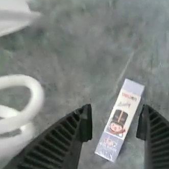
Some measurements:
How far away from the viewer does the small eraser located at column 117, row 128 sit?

0.17 m

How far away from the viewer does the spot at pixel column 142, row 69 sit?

0.19 m

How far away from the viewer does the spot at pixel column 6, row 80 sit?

0.21 m

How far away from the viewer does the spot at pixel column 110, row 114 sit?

0.19 m

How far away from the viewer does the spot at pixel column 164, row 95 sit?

0.18 m

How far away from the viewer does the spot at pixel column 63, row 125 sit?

0.12 m

